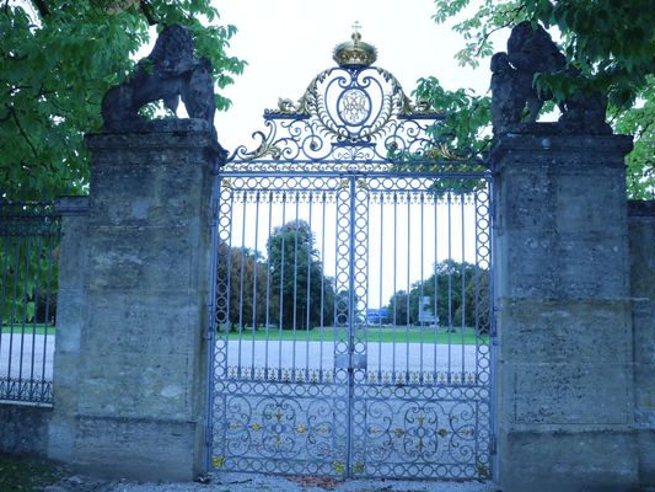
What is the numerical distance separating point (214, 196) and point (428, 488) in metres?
3.50

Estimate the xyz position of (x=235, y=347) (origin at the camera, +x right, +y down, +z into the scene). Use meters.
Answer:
(-2.98, 3.27, 19.73)

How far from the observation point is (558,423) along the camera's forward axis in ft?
17.8

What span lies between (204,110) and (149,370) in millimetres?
2602

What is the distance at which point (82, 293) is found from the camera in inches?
237

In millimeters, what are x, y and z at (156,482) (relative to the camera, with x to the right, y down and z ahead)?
(-1572, 2177, 5629)

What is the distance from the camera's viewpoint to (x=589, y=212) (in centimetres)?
561

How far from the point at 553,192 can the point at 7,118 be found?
18.9 ft

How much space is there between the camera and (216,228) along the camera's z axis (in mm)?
6232

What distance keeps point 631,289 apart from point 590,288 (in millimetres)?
431

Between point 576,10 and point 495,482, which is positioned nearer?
point 576,10

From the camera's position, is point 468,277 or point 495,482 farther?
point 468,277

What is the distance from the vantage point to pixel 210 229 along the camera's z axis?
6.17 metres

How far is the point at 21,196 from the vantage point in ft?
23.6

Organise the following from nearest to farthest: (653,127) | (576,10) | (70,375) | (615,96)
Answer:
(576,10)
(615,96)
(70,375)
(653,127)

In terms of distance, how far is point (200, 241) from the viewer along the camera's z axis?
19.4ft

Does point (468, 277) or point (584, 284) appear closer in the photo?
point (584, 284)

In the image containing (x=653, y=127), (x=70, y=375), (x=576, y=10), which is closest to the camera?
(x=576, y=10)

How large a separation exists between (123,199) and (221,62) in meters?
4.20

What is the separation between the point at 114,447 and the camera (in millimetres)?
5721

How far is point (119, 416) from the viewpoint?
18.8 feet

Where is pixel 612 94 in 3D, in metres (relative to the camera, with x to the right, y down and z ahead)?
(2.39, -1.27, 5.11)

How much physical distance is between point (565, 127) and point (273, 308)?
6798 millimetres
